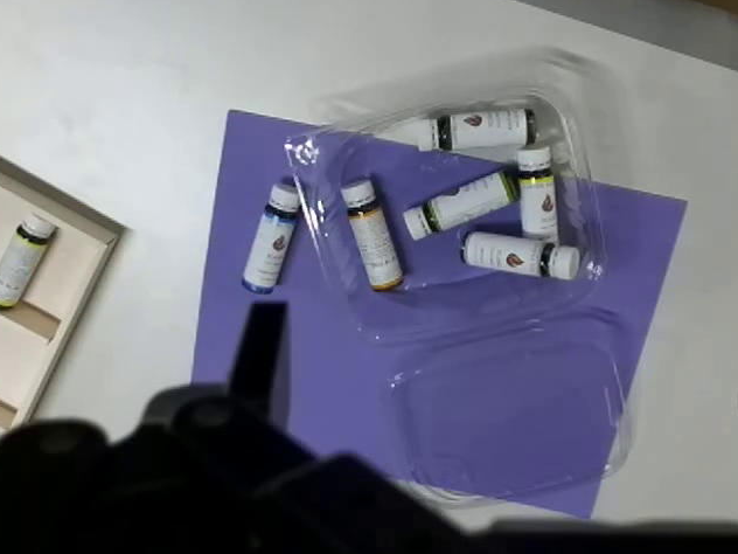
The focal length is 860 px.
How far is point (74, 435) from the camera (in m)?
0.109
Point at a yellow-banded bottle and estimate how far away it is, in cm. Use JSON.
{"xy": [20, 261], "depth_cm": 61.5}
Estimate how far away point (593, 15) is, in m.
0.573
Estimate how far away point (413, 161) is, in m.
0.598
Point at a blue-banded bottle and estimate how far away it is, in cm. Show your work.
Pixel: (273, 240)
Edges: (257, 291), (289, 183)
Size in pixels = sqrt((289 - 257)^2 + (291 - 183)^2) = 113 px
Actual size ≈ 8.2 cm
Depth = focal length * actual size / size in pixels = 860 * 8.2 / 113 = 62.4 cm
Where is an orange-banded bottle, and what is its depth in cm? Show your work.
Pixel: (374, 236)
Edges: (354, 181), (390, 289)
Size in pixels = sqrt((390 - 354)^2 + (289 - 181)^2) = 114 px
Actual size ≈ 8.0 cm
Depth = focal length * actual size / size in pixels = 860 * 8.0 / 114 = 60.4 cm
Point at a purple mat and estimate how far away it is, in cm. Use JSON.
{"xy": [334, 379], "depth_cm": 65.0}
